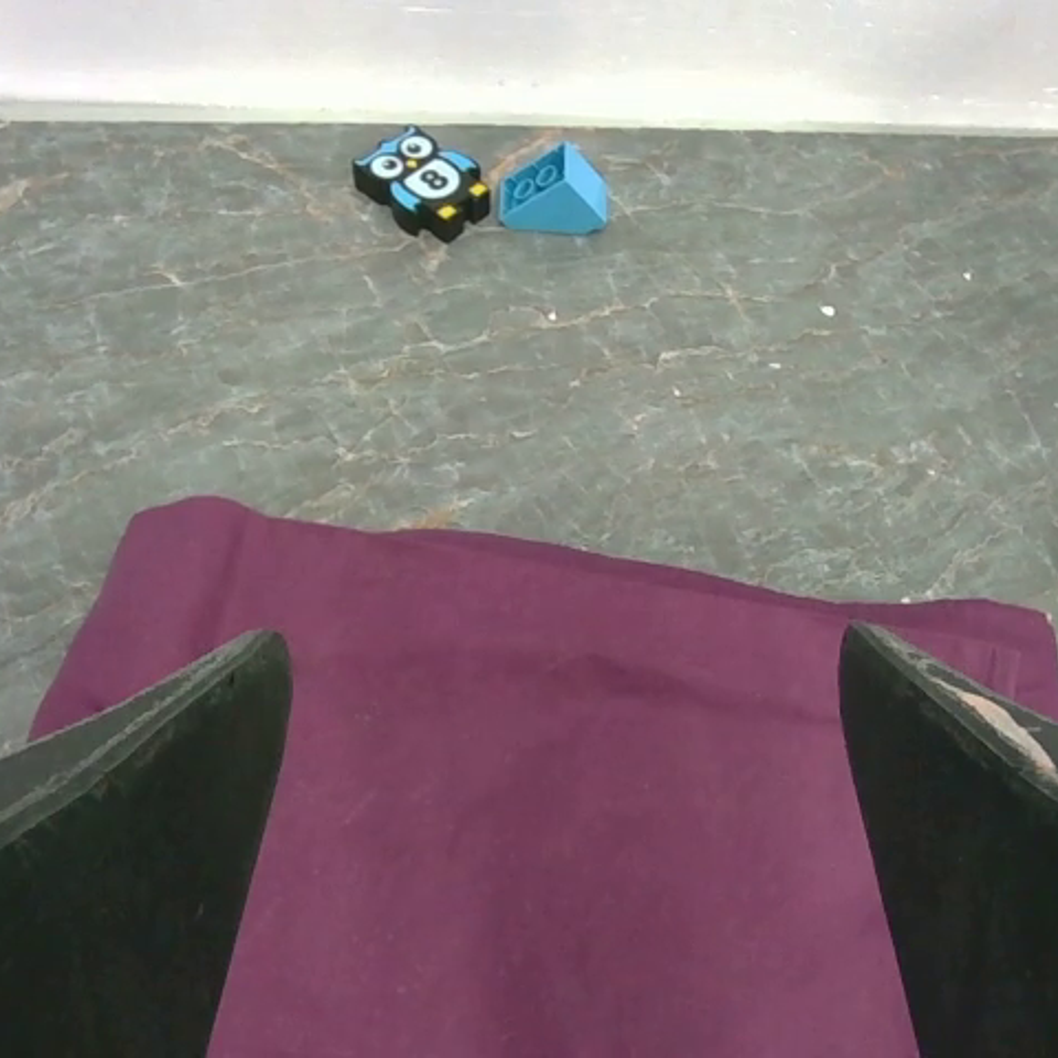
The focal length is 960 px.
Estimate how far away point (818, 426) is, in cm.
49.9
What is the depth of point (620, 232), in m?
0.549
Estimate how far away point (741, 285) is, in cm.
54.1
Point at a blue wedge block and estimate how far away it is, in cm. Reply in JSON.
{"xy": [549, 192], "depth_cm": 52.1}
